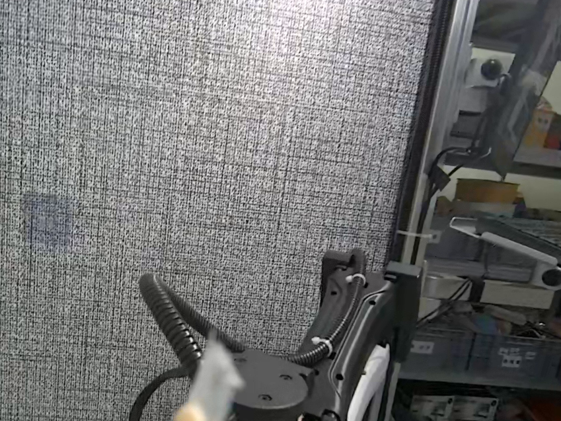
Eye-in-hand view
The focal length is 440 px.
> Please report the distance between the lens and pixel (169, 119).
0.591 m
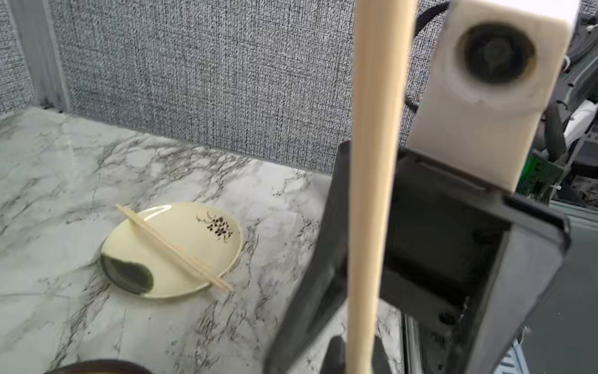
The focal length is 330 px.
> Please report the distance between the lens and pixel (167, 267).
0.405 m
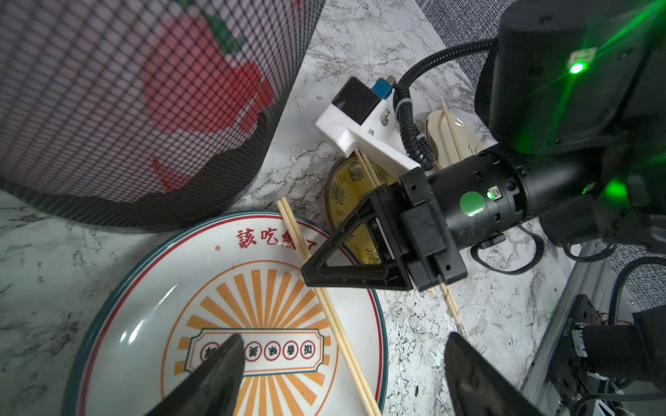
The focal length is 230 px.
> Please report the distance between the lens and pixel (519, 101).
0.113 m
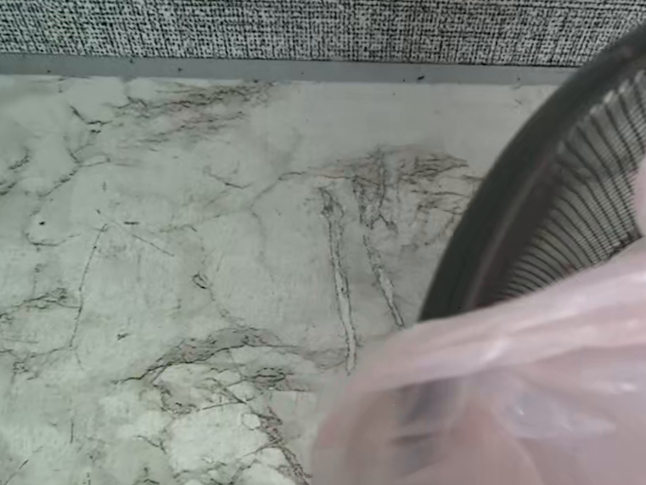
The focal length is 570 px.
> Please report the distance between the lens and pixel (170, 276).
0.374 m
